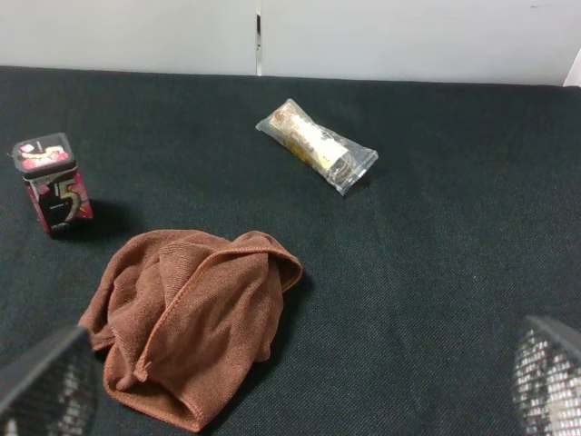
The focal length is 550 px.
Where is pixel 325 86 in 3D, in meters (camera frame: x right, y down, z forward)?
(0.040, -0.161, 0.670)

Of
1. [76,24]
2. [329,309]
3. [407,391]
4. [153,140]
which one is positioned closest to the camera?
[407,391]

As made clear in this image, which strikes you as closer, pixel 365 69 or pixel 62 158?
pixel 62 158

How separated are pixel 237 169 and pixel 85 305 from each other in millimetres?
200

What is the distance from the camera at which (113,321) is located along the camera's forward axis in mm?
392

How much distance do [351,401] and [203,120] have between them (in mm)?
352

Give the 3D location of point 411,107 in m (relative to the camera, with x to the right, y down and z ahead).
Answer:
(0.139, -0.131, 0.650)

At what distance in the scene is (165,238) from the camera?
0.479m

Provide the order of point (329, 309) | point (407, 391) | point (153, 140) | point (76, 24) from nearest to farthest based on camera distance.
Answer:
point (407, 391), point (329, 309), point (153, 140), point (76, 24)

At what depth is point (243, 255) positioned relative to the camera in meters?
0.415

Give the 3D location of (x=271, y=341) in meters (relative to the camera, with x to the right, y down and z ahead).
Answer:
(-0.016, 0.091, 0.416)

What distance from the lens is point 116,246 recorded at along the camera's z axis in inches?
19.18

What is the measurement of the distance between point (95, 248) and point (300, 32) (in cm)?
35.6

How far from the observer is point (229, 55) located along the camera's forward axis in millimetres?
681

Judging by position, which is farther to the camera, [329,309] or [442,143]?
[442,143]

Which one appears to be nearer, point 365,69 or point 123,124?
point 123,124

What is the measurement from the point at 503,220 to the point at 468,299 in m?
0.107

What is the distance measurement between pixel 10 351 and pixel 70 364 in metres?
0.365

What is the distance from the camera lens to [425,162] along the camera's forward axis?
1.919 ft

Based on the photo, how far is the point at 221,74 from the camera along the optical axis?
2.274ft

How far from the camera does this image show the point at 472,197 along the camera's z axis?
0.552 m

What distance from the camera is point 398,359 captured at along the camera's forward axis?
42.6 cm

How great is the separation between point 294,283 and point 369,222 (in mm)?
104
